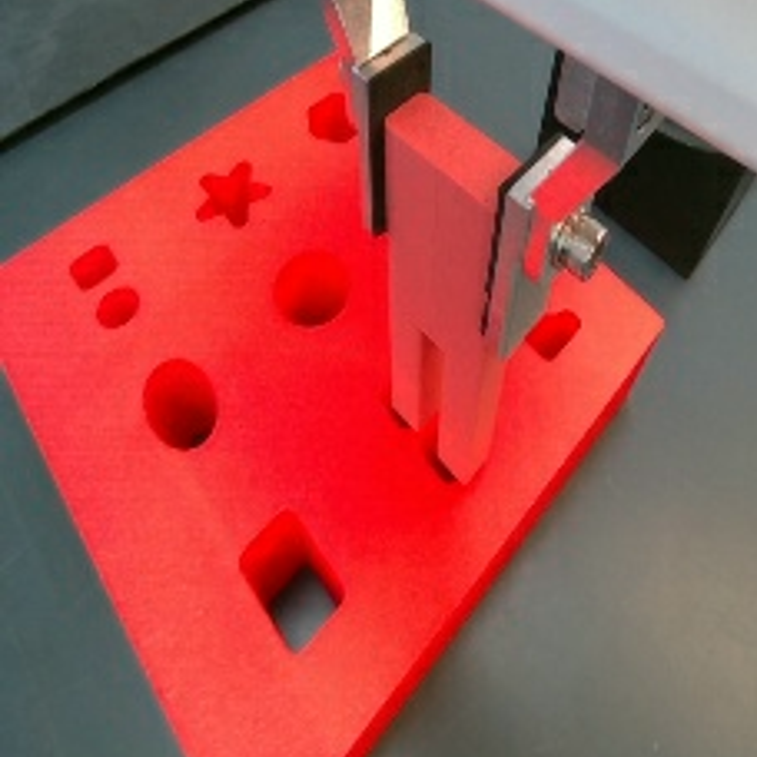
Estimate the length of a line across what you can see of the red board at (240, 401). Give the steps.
True span ≈ 23.8 cm
Opposite edges: (36, 246), (483, 585)
Span in pixels = √((483 - 36)² + (585 - 246)²) = 561 px
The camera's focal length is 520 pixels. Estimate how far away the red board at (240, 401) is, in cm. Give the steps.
Distance from the camera = focal length · true span / span in pixels = 520 · 23.8 / 561 = 22.1 cm
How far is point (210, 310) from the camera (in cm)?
23.5
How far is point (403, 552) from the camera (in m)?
0.191
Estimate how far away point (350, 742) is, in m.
0.164
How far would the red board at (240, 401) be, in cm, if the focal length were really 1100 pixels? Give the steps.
Distance from the camera = focal length · true span / span in pixels = 1100 · 23.8 / 561 = 46.7 cm
